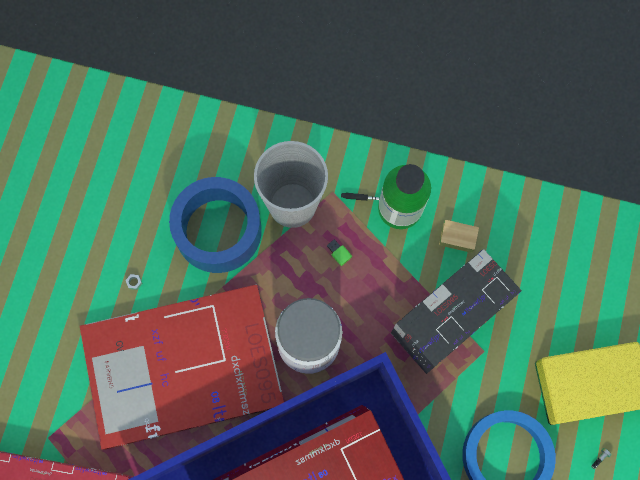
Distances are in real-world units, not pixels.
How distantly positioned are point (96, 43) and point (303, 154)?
3.914ft

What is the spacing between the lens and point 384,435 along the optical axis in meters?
1.025

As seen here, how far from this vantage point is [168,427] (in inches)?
39.90

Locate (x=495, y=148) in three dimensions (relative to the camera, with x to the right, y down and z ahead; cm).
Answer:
(38.6, -20.1, 199.9)

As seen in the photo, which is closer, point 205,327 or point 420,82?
point 205,327

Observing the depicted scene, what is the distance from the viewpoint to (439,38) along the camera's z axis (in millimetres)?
2064

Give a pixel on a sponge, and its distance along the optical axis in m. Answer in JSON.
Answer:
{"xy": [590, 383], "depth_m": 1.011}

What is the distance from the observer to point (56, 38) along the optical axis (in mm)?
2051

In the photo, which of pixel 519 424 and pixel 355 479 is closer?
pixel 355 479

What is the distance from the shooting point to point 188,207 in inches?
41.76

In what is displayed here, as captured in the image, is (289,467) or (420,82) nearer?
(289,467)

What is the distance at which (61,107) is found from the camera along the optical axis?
3.687 ft

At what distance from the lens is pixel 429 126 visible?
2.010 metres

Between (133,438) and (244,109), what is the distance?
415 mm

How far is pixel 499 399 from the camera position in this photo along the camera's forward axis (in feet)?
3.416

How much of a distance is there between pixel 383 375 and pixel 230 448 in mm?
190

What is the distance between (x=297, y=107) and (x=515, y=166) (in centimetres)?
49.6

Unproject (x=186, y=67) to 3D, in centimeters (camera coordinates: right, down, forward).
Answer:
(-29.9, -38.6, 203.8)
